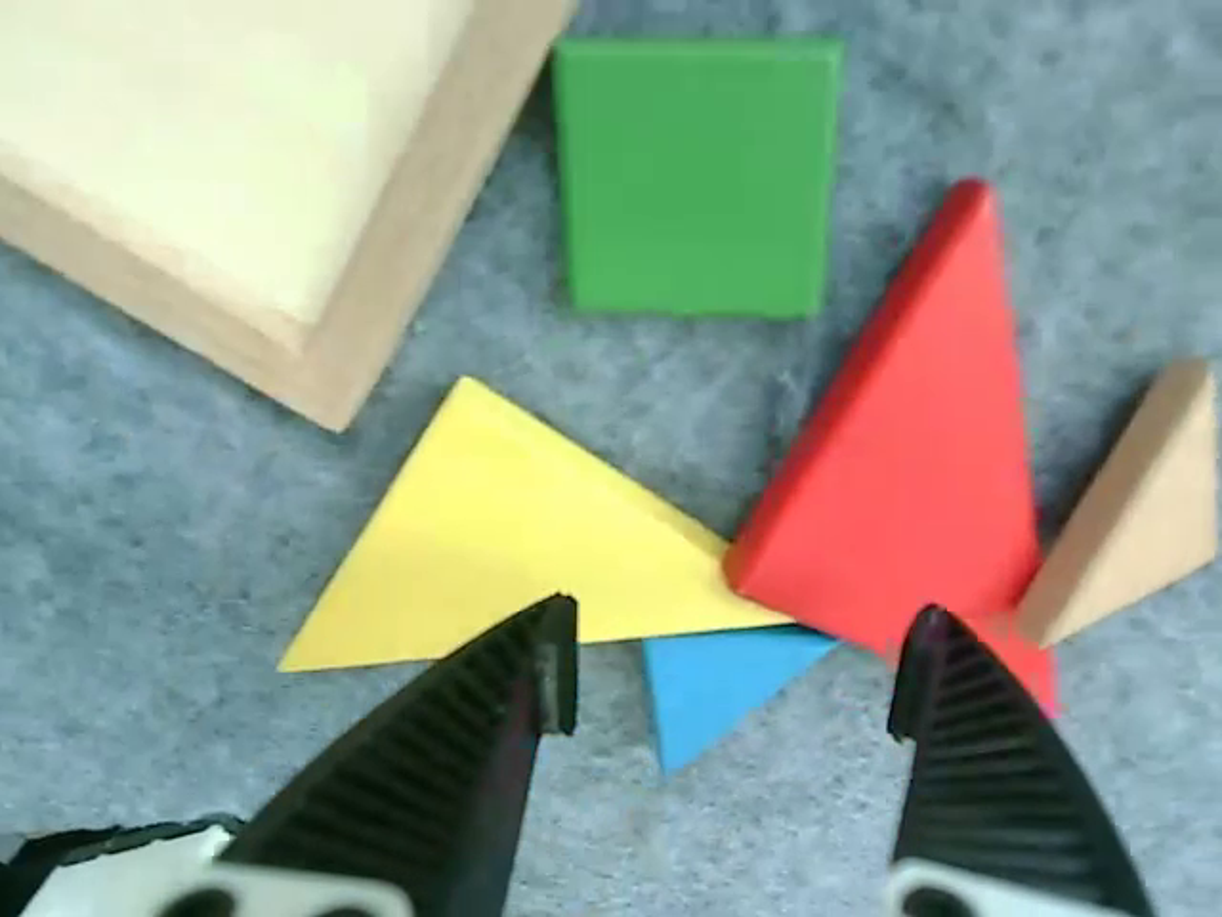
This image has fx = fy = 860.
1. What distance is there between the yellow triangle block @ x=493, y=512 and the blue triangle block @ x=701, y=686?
0.048 meters.
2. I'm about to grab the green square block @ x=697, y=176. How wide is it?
0.035 meters.
